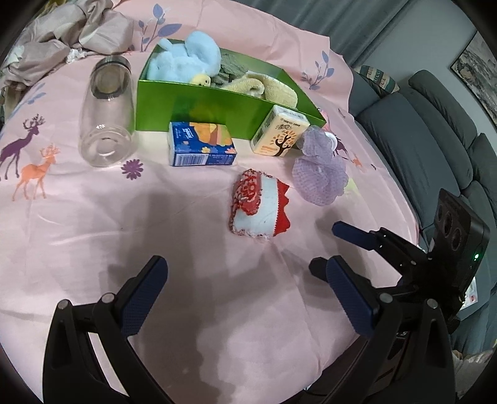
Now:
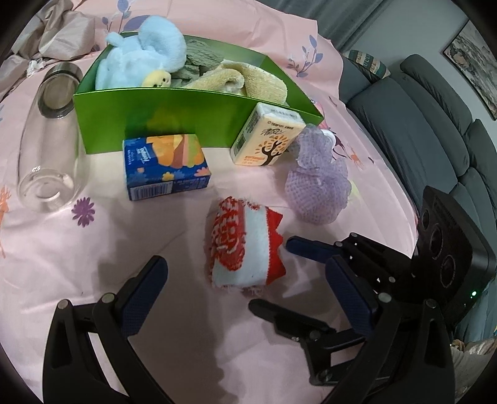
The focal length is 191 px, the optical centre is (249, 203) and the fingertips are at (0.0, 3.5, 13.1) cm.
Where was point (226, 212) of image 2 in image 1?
[248, 177]
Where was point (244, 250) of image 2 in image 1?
[260, 200]
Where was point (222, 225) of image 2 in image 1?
[244, 185]
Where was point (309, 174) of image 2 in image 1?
[312, 162]
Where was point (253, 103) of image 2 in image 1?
[270, 105]
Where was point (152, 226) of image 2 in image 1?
[189, 185]
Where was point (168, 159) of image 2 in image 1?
[206, 138]
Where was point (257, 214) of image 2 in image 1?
[270, 180]
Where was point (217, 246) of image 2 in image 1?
[239, 199]
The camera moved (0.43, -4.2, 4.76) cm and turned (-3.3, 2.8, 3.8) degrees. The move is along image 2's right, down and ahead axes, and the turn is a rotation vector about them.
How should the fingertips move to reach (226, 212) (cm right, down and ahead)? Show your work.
In image 1: (248, 177)
Lens distortion: small
With the camera's turn undone = (248, 177) rotated by (3.3, -2.8, -3.8) degrees = (236, 166)
Disparity in y = 166 - 212 = -46 px
Pixels from centre = 166 - 203 = -37 px
Depth = (focal length * move down - pixels from centre * move ahead) / disparity = (191 * (-4.2) - (-37) * 4.76) / (-46) = (-802.2 - (-176.12)) / (-46) = -626.08 / (-46) = 13.6 cm
Right of the camera = (x - centre x) * depth / focal length = (226 - 249) * 13.6 / 191 = -1.6 cm
Down from the camera = (y - centre y) * depth / focal length = (212 - 203) * 13.6 / 191 = 0.6 cm
From the fingertips = (right, down, depth) - fingertips = (-1.6, 0.6, 13.6) - (0.0, 3.5, 13.1) = (-1.6, -2.9, 0.5) cm
Is that point where the fingertips would close? no
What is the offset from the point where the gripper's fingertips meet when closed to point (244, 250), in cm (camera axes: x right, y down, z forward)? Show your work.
In image 1: (260, 200)
Lens distortion: small
With the camera's turn undone = (260, 200) rotated by (3.3, -2.8, -3.8) degrees = (250, 189)
Disparity in y = 189 - 250 = -61 px
Pixels from centre = 189 - 203 = -14 px
Depth = (focal length * move down - pixels from centre * move ahead) / disparity = (191 * (-4.2) - (-14) * 4.76) / (-61) = (-802.2 - (-66.64)) / (-61) = -735.56 / (-61) = 12.1 cm
Right of the camera = (x - centre x) * depth / focal length = (244 - 249) * 12.1 / 191 = -0.3 cm
Down from the camera = (y - centre y) * depth / focal length = (250 - 203) * 12.1 / 191 = 3.0 cm
From the fingertips = (right, down, depth) - fingertips = (-0.3, 3.0, 12.1) - (0.0, 3.5, 13.1) = (-0.3, -0.5, -1.0) cm
Is that point where the fingertips would close? yes
